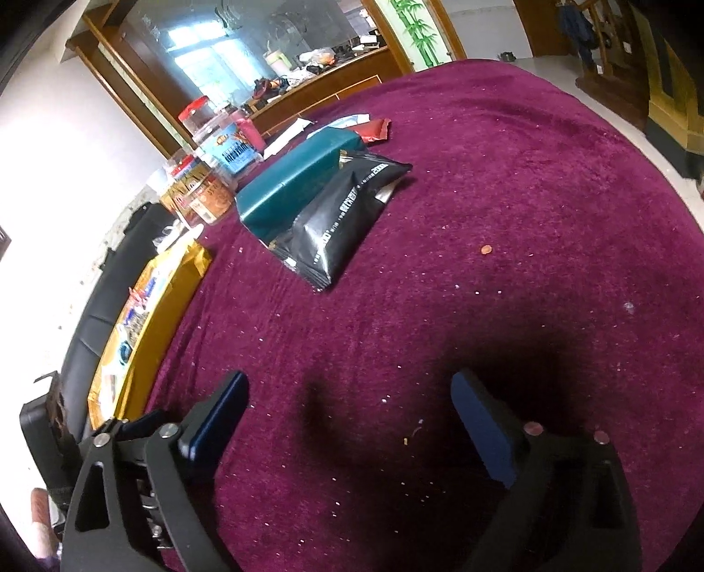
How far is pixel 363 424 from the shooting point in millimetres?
126

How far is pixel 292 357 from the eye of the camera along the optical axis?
0.574 ft

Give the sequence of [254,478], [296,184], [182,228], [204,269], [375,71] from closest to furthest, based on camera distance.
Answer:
[254,478] < [296,184] < [204,269] < [182,228] < [375,71]

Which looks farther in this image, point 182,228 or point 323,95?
point 323,95

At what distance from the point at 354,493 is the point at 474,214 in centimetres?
18.5

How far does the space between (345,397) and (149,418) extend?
0.210 metres

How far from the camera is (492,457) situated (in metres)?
0.065

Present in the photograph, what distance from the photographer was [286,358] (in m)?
0.177

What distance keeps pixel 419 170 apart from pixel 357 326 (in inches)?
6.42

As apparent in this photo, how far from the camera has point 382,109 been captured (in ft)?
1.308

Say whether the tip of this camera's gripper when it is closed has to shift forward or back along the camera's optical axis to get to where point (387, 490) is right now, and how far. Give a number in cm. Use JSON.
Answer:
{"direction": "back", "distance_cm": 2.8}

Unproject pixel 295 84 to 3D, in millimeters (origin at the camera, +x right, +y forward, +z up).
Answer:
(-246, 925, 952)

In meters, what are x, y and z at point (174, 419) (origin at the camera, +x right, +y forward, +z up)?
(-0.169, 0.200, -0.119)

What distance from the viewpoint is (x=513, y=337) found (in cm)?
11.3

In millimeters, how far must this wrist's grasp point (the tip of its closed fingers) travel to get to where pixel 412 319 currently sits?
45

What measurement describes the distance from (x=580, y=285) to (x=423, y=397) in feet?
0.339

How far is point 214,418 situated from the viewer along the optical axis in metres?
0.077

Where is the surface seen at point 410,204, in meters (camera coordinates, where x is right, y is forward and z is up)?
(0.048, 0.206, 0.074)

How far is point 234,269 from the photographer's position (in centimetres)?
29.3

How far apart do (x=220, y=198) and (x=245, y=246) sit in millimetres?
193

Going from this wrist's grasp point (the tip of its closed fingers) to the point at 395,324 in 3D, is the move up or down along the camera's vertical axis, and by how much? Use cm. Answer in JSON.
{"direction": "up", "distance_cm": 2.0}

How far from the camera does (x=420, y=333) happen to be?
0.463 feet

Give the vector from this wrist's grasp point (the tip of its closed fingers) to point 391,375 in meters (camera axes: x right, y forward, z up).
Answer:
(0.020, 0.006, -0.005)

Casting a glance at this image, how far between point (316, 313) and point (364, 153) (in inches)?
6.13

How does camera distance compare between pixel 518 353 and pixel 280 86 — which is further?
pixel 280 86

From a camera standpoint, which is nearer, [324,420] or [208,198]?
[324,420]

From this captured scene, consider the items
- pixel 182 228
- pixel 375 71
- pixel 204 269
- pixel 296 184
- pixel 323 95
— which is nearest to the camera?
pixel 296 184
